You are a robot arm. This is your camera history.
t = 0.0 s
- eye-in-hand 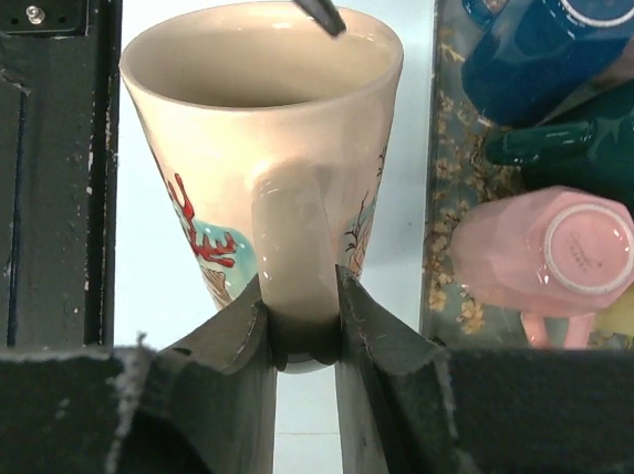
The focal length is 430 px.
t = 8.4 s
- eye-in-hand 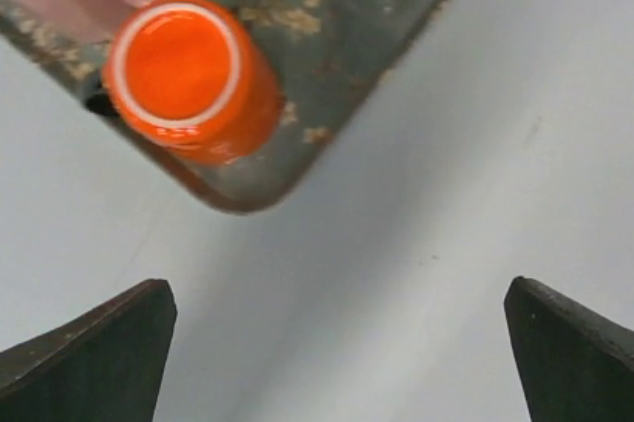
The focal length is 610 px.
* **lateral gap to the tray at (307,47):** 2.4 centimeters left
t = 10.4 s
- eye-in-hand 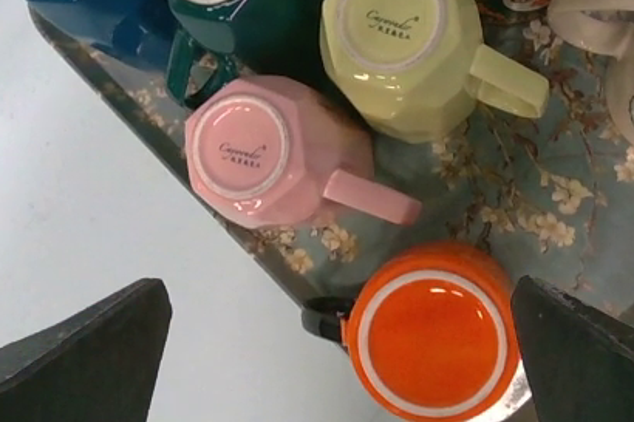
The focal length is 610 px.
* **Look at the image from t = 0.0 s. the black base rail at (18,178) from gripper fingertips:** 31.6 centimeters
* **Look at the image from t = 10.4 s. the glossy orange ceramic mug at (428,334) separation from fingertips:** 15.0 centimeters
